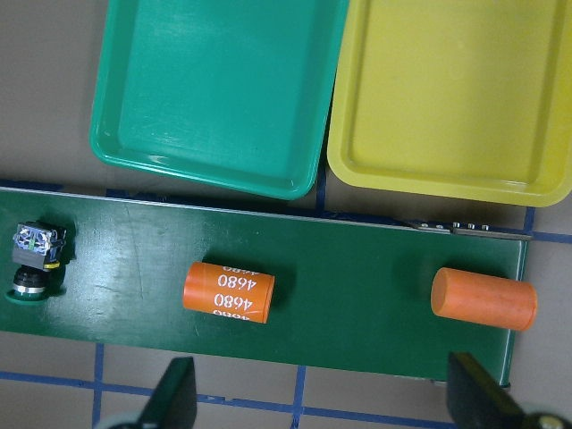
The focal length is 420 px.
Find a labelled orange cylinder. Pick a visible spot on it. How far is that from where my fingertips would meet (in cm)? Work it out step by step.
Where the fingertips would meet: at (318, 364), depth ~ 16.0 cm
Labelled orange cylinder: at (463, 295), depth ~ 38.8 cm
Ahead = object depth - fingertip depth = 38.8 - 16.0 = 22.8 cm
Right of the fingertips ~ 15.2 cm
Down from the fingertips ~ 1.8 cm
Straight-line distance = sqrt(ahead**2 + right**2 + down**2) = sqrt(22.8**2 + 15.2**2 + 1.8**2) = 27.5 cm
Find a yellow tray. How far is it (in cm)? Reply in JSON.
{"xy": [453, 91], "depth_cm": 45.4}
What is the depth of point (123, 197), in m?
0.482
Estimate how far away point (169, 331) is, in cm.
43.0
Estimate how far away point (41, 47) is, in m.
0.469
